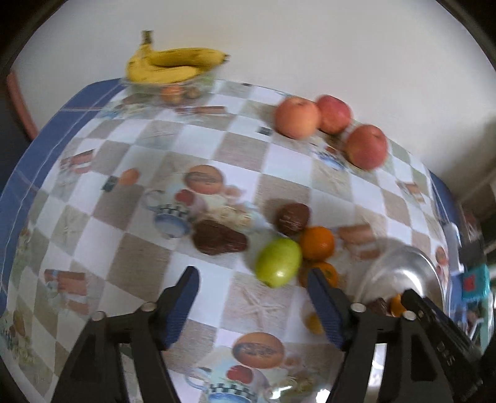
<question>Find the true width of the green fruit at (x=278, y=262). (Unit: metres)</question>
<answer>Approx. 0.042 m.</answer>
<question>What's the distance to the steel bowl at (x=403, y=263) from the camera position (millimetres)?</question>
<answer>Approx. 206 mm.</answer>
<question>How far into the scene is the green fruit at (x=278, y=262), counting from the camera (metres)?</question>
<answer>Approx. 0.164 m.</answer>
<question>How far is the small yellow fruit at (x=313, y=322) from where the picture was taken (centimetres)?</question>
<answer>Approx. 16.3 cm.</answer>
